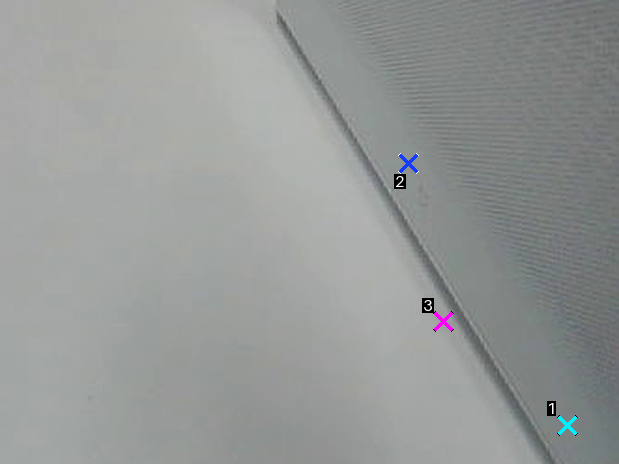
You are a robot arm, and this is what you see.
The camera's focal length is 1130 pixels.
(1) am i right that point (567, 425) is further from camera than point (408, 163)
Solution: No
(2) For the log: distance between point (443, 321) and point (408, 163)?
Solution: Approx. 49 millimeters
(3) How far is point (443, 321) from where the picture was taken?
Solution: Approx. 337 millimeters
